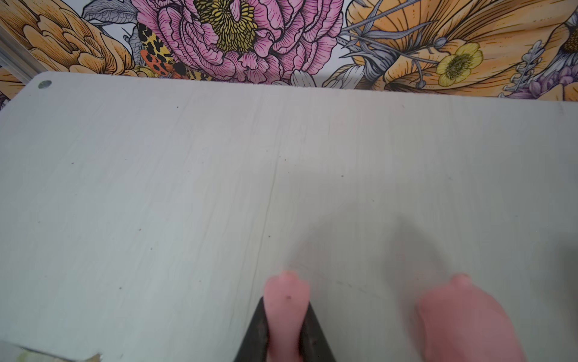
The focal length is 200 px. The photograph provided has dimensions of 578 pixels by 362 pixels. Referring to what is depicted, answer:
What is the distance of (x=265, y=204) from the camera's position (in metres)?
0.130

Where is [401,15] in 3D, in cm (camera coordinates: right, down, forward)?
(16.6, -23.1, 28.5)

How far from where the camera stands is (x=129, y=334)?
103 millimetres

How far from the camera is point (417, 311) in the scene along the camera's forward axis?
10.0cm

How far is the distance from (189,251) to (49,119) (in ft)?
0.609

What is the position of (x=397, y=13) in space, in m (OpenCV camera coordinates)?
(0.160, -0.233, 0.284)

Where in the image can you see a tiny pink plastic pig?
(286, 291)

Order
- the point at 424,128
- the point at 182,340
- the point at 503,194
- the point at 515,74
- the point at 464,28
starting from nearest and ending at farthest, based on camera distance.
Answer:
1. the point at 182,340
2. the point at 503,194
3. the point at 424,128
4. the point at 464,28
5. the point at 515,74

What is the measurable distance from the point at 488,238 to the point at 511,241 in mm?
12

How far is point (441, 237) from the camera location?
11.4 cm

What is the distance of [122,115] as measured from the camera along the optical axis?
175 mm

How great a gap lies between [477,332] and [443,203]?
0.227ft

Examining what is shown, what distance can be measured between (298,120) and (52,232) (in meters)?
0.180

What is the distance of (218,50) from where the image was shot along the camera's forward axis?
368 mm

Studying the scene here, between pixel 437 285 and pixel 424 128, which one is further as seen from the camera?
pixel 424 128

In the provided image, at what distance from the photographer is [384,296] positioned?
0.103 metres

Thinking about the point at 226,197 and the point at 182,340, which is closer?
the point at 182,340

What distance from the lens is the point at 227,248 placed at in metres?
0.119
